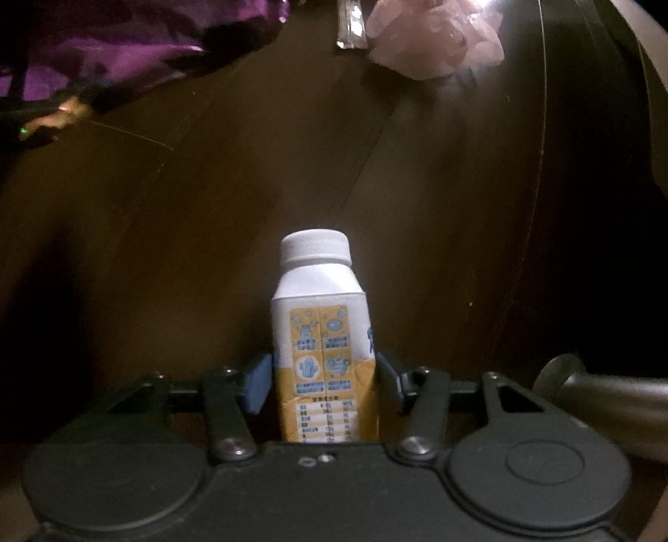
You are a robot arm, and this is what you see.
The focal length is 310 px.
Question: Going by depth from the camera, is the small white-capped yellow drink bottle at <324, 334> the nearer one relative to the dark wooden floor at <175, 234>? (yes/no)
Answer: yes

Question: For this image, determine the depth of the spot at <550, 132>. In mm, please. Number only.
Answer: 240

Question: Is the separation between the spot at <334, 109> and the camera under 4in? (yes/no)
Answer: no

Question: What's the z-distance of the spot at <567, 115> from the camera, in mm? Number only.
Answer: 242

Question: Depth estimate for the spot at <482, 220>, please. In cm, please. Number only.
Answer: 22.0

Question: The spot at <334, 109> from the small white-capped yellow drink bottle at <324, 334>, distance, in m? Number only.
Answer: 0.183

